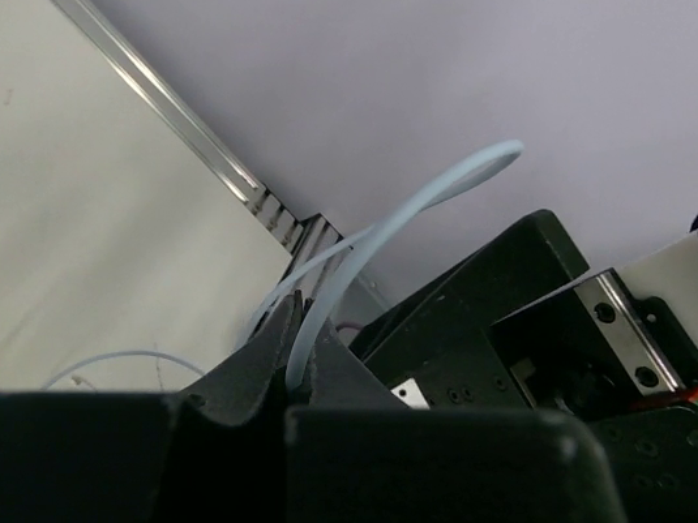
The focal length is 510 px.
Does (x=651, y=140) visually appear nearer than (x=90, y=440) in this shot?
No

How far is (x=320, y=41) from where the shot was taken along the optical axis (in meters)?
0.543

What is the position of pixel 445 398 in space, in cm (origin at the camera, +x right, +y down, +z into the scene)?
(3.6, 5.1, 19.3)

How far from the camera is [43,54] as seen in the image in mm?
483

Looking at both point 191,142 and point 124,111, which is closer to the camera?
point 124,111

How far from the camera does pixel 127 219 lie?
50.3 cm

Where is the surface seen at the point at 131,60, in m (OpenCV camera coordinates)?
(-0.252, -0.232, 0.569)

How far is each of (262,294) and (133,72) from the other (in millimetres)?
297

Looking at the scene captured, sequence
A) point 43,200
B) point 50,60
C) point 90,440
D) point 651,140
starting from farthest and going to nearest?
point 651,140 → point 50,60 → point 43,200 → point 90,440

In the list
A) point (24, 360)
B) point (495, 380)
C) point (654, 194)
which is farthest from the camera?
point (654, 194)

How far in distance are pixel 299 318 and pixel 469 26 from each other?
458 millimetres

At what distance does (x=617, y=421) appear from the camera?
0.472 feet

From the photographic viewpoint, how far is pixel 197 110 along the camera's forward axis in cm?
65.8

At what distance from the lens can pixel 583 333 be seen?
151mm

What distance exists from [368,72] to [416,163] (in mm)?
126

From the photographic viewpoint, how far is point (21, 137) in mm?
445

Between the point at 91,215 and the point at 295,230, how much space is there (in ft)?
0.961

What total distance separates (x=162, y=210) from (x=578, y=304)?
18.78 inches

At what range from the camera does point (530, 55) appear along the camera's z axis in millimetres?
494

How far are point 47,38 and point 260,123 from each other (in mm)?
250

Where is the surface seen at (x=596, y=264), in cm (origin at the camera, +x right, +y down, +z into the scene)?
(31.0, 0.3, 65.1)

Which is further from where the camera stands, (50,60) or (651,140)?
(651,140)

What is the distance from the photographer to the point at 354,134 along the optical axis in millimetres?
616
